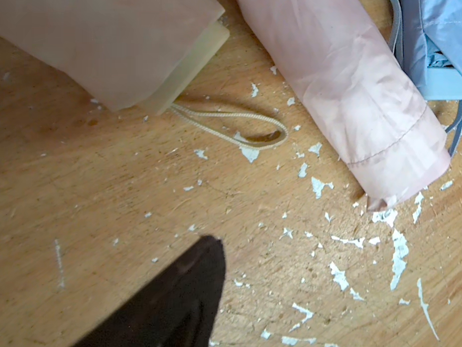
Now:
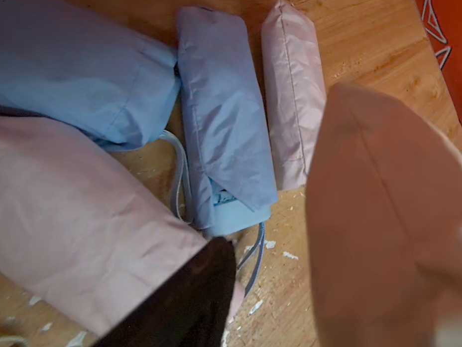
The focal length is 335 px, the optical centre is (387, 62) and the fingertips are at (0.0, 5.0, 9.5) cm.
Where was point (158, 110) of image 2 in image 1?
out of view
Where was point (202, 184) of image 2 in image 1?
[418, 41]
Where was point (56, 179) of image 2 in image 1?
out of view
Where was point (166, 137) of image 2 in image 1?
out of view
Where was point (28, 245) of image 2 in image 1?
[298, 38]
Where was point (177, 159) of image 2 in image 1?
[394, 18]
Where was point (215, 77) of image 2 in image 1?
out of view
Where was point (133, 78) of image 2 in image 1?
out of view
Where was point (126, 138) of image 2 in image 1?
out of view
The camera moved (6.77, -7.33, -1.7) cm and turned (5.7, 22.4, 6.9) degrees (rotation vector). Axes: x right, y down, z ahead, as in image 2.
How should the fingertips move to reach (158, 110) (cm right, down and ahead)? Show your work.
Match in image 1: out of view, so can't triangulate
Depth by eye ≈ 24.0 cm
Right of the camera ≈ -16.5 cm
Down from the camera ≈ 3.3 cm
Offset = (right, down, depth) - fingertips = (-16.5, 3.3, 24.0) - (0.0, 5.0, 9.5) = (-16.5, -1.7, 14.5) cm
Would closing now pinch that exact spot? no
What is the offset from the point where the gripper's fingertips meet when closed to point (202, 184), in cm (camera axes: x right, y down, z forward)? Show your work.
Match in image 1: (418, 41)
Lens distortion: small, but non-square pixels can throw off triangulation
Depth by eye ≈ 25.4 cm
Right of the camera ≈ -14.1 cm
Down from the camera ≈ 8.7 cm
Offset = (right, down, depth) - fingertips = (-14.1, 8.7, 25.4) - (0.0, 5.0, 9.5) = (-14.1, 3.7, 15.9) cm
Would closing now pinch that exact spot? no
